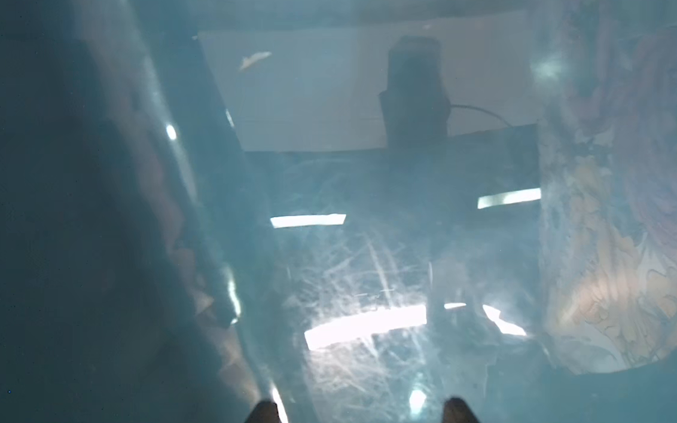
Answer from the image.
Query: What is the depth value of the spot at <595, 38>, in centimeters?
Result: Its depth is about 10.9 cm.
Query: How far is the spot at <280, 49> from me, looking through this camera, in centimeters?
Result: It's roughly 12.3 cm from the lens.
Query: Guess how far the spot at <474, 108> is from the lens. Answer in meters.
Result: 0.120 m from the camera.
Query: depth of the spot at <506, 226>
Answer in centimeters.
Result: About 13.1 cm from the camera.
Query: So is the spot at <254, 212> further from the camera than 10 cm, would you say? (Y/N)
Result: Y
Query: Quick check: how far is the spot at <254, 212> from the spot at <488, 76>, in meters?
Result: It comes to 0.087 m.
